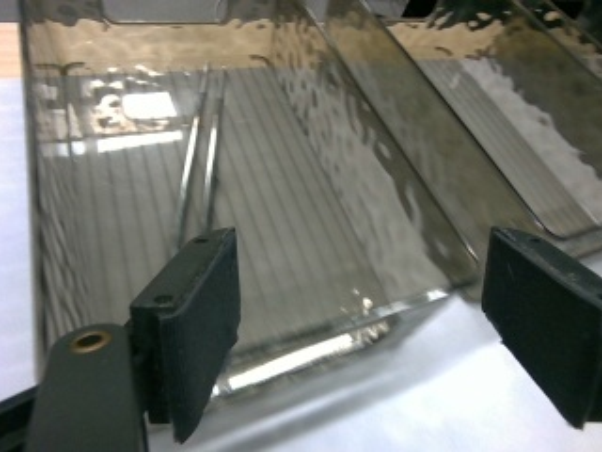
[INFO] nearer the camera, the spot at (111,251) or the spot at (177,274): The spot at (177,274)
[INFO] 3D distance between the spot at (160,110) and the spot at (111,251): 114mm
[INFO] the spot at (160,110) z-depth: 285mm
[INFO] sensor-to-spot at (264,274) distance: 226mm
[INFO] camera proximity the spot at (275,371) vs the spot at (493,130): The spot at (275,371)
[INFO] sensor-to-spot at (369,48) distance: 284mm
[INFO] the spot at (275,371)–the spot at (369,48) distance: 225mm
